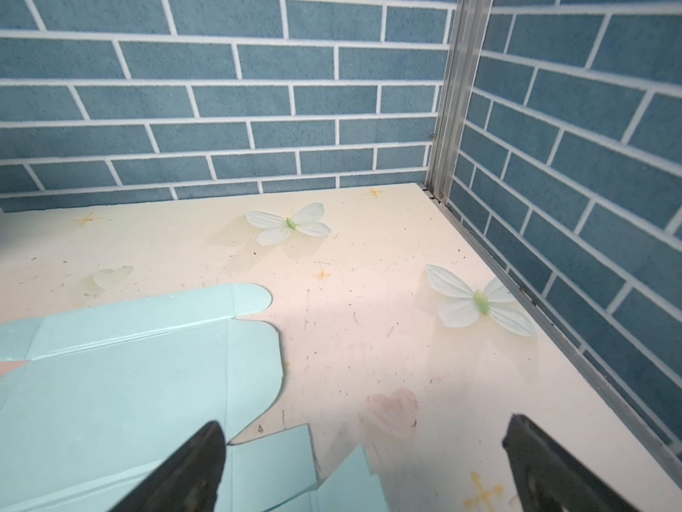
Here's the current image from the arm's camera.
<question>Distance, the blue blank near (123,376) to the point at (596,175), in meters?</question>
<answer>0.422 m</answer>
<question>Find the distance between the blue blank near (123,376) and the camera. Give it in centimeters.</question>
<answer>22.2 cm</answer>
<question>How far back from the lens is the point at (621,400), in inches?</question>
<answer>9.5 in</answer>
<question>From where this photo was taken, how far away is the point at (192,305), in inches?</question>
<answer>10.9 in</answer>
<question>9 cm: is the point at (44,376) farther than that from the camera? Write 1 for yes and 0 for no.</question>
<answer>1</answer>
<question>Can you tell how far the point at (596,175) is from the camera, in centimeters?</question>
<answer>24.9 cm</answer>
